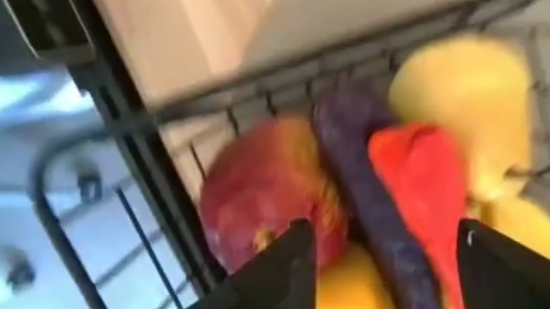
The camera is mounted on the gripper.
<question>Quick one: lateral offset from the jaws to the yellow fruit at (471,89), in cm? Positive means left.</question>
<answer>-4.6</answer>
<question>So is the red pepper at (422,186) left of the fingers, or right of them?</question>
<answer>right</answer>
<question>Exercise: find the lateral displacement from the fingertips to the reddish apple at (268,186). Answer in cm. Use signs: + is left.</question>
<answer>4.1</answer>
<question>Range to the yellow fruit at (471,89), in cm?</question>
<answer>19.7</answer>
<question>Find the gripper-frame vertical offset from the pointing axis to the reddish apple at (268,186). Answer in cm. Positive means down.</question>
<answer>2.1</answer>
